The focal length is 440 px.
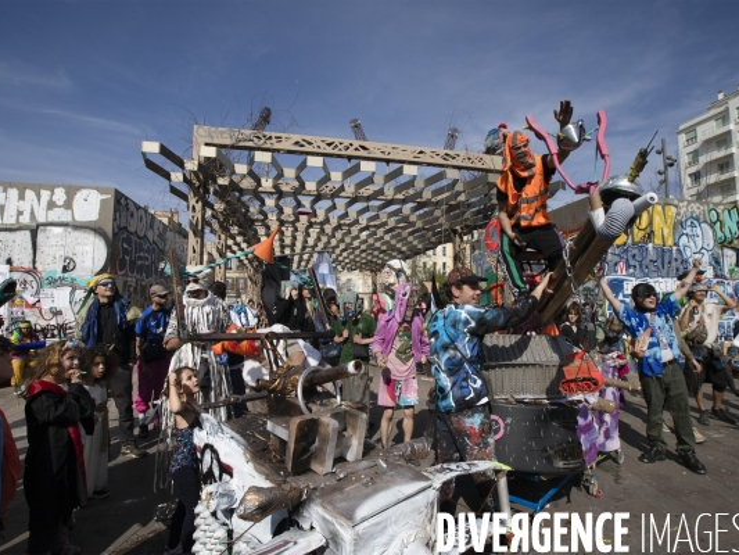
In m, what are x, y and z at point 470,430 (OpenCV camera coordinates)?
(0.69, 1.04, 2.97)

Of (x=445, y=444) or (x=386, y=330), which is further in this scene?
(x=386, y=330)

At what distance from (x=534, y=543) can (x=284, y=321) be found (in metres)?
4.32

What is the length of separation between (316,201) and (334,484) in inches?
326

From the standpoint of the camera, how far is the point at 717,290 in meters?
5.41

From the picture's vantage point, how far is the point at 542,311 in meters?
3.58

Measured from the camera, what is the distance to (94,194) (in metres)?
11.9

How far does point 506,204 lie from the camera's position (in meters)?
3.77

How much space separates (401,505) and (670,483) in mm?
3676

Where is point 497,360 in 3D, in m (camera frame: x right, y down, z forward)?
(1.06, 0.68, 3.60)

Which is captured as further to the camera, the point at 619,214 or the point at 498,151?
the point at 498,151

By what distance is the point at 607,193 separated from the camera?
2.69 metres

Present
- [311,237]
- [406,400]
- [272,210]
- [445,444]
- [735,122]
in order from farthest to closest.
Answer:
[735,122]
[311,237]
[272,210]
[406,400]
[445,444]

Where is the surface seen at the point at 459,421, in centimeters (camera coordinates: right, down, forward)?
(62, 99, 301)

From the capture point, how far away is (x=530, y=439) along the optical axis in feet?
10.5

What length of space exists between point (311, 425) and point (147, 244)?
14.5 metres

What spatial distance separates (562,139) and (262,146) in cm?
487

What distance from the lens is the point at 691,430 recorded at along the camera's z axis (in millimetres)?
4388

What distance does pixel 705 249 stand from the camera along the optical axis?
11.8m

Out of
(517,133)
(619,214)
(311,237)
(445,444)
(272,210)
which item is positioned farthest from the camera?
(311,237)

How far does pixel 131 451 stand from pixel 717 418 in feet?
25.6

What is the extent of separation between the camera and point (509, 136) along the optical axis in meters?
3.69
